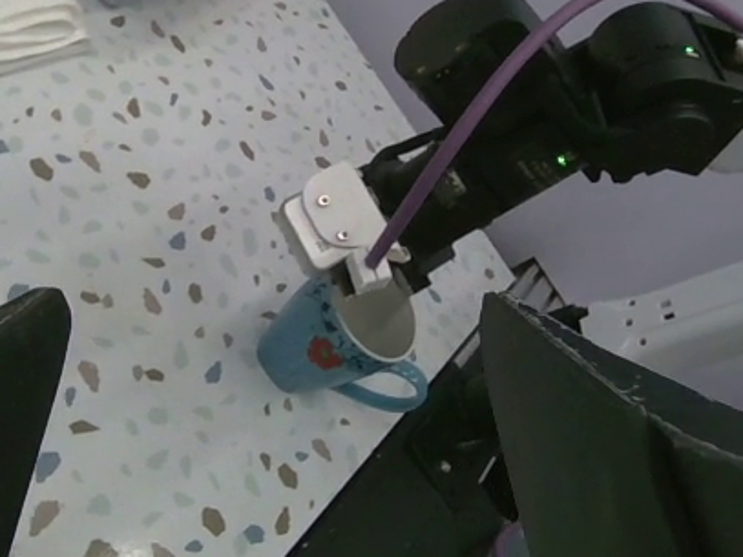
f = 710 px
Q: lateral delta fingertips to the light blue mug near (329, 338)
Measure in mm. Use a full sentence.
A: For the fingers to line up with the light blue mug near (329, 338), the hand should shift 21 mm right.
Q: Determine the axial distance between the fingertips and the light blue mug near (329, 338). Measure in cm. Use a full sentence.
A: The approach-axis offset between the TCP and the light blue mug near (329, 338) is 15.5 cm.
